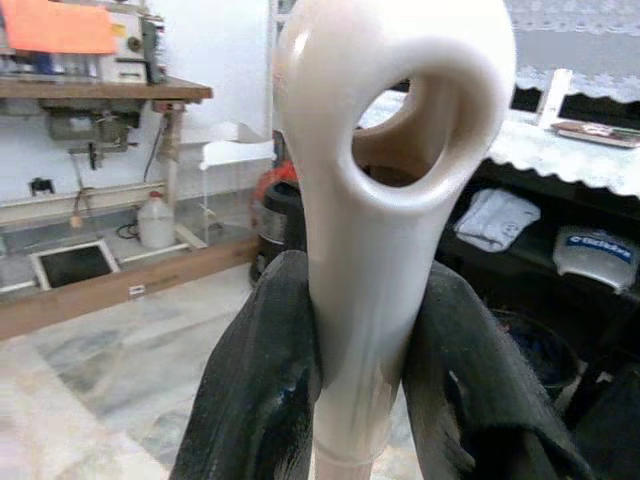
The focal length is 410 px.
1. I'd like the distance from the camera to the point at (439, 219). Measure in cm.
6.3
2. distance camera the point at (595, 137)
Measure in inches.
38.9
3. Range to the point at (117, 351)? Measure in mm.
1188
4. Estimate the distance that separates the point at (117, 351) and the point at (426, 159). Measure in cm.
133.6
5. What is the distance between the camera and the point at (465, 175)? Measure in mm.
62
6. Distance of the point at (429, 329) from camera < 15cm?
yep
